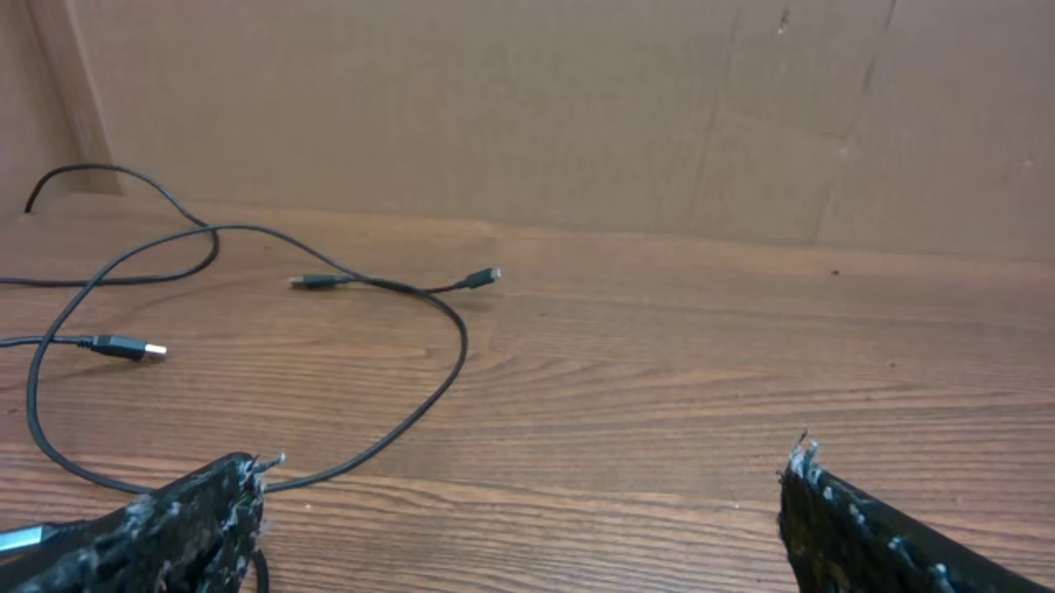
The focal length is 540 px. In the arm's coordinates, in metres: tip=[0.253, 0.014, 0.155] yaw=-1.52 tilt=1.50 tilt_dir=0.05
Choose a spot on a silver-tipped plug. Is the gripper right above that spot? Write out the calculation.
Silver-tipped plug: at (137, 350)
Spot straight below the gripper: below the picture
Gap right in the picture: about -0.256 m
Gap up in the picture: about 0.225 m
Picture right, in the arm's axes = (cos(yaw), sin(yaw)) = (cos(-1.52), sin(-1.52)) = (0.051, -0.999)
Picture up, in the arm's axes = (-sin(yaw), cos(yaw)) = (0.999, 0.051)
Move = gap right * picture right + gap up * picture up = -0.256 * (0.051, -0.999) + 0.225 * (0.999, 0.051) = (0.212, 0.267) m
New position = tip + move = (0.253, 0.014) + (0.212, 0.267) = (0.465, 0.281) m
Distance to move = sqrt(0.212^2 + 0.267^2) = 0.341 m
Lined up (within 0.02 m)? 0.341 >= 0.02, so no
